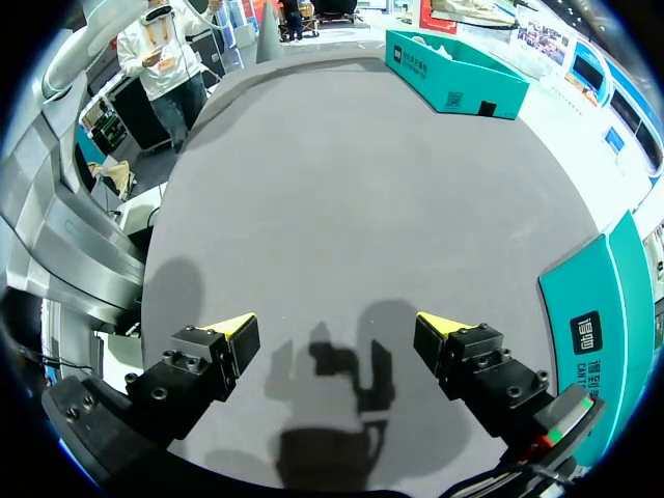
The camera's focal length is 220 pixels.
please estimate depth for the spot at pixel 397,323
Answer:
About 22.3 centimeters from the camera.
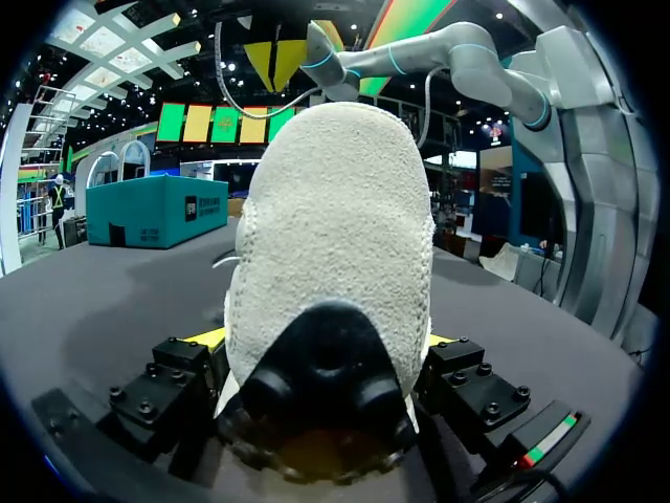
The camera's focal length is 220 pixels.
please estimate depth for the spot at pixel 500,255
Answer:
About 164.7 centimeters from the camera.
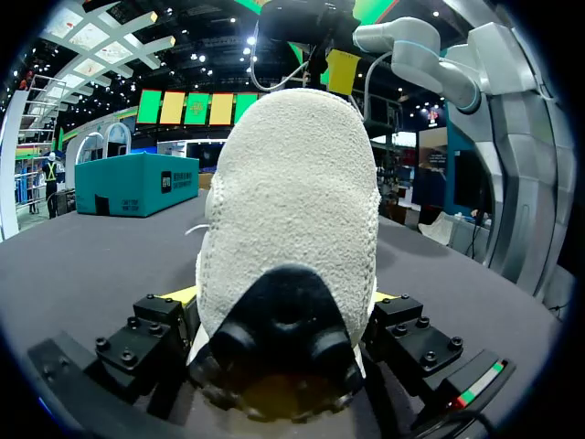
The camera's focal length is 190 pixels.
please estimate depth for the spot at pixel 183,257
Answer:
About 20.0 centimeters from the camera.
